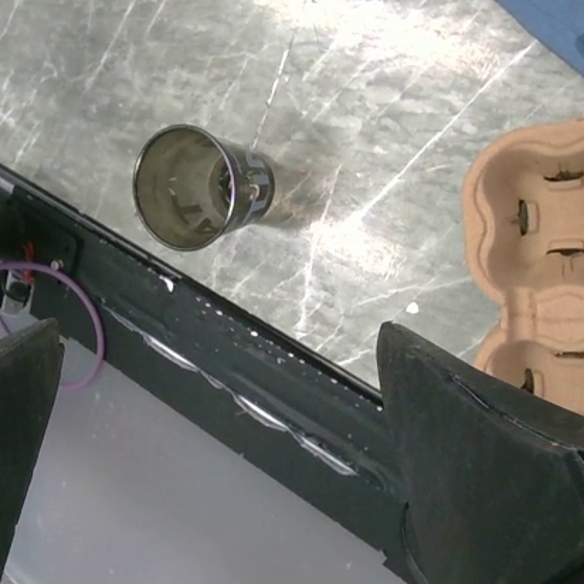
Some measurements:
L/R of the brown pulp cup carrier seen at (570, 201) w.r.t. gripper: Right
tool tip to the brown pulp cup carrier seen at (570, 201) along axis: 162 mm
